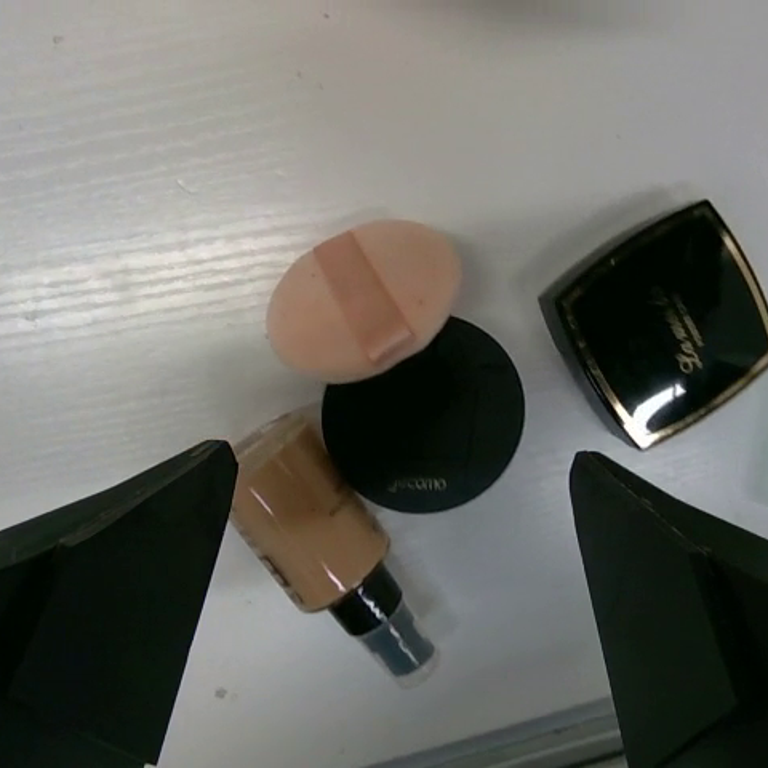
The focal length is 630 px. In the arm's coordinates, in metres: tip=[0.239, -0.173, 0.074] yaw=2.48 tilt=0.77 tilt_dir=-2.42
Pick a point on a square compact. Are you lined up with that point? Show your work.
Square compact: pixel (660, 324)
Where the gripper would land if lowered straight down: (381, 430)
Offset right in the image ≈ 0.092 m
Offset up in the image ≈ 0.032 m
Image right, in the arm's axes = (cos(yaw), sin(yaw)) = (cos(2.48), sin(2.48)) = (-0.789, 0.614)
Image up, in the arm's axes = (-sin(yaw), cos(yaw)) = (-0.614, -0.789)
Move = offset right * image right + offset up * image up = 0.092 * (-0.789, 0.614) + 0.032 * (-0.614, -0.789) = (-0.092, 0.031) m
Goal = tip + move = (0.239, -0.173) + (-0.092, 0.031) = (0.147, -0.142) m
Length of the move = sqrt((-0.092)^2 + 0.031^2) = 0.097 m
Lined up (within 0.02 m)? 0.097 >= 0.02, so no
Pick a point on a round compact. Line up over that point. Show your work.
Round compact: pixel (421, 436)
Where the gripper would land if lowered straight down: (381, 430)
Offset right in the image ≈ 0.013 m
Offset up in the image ≈ -0.002 m
Image right, in the arm's axes = (cos(yaw), sin(yaw)) = (cos(2.48), sin(2.48)) = (-0.789, 0.614)
Image up, in the arm's axes = (-sin(yaw), cos(yaw)) = (-0.614, -0.789)
Move = offset right * image right + offset up * image up = 0.013 * (-0.789, 0.614) + (-0.002) * (-0.614, -0.789) = (-0.009, 0.010) m
Goal = tip + move = (0.239, -0.173) + (-0.009, 0.010) = (0.230, -0.163) m
Length of the move = sqrt((-0.009)^2 + 0.010^2) = 0.013 m
Already lined up (within 0.02 m)? 0.013 < 0.02, so yes
